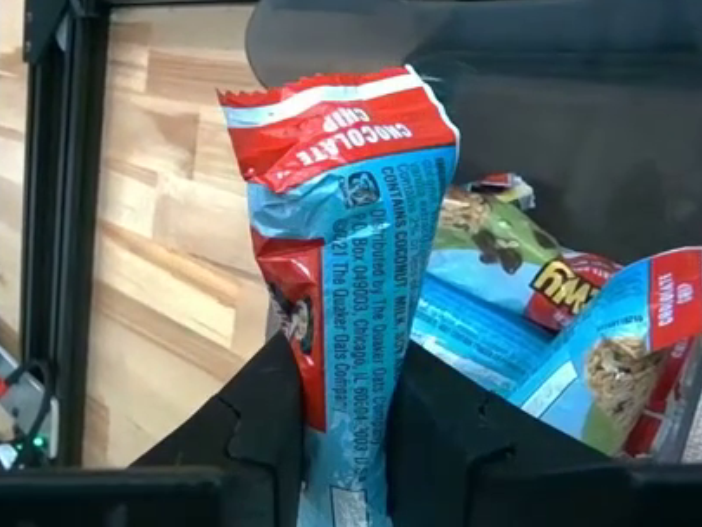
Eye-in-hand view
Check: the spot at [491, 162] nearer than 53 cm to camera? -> yes
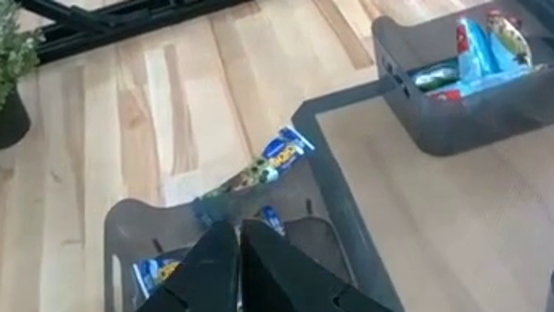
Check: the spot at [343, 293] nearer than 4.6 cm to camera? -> no
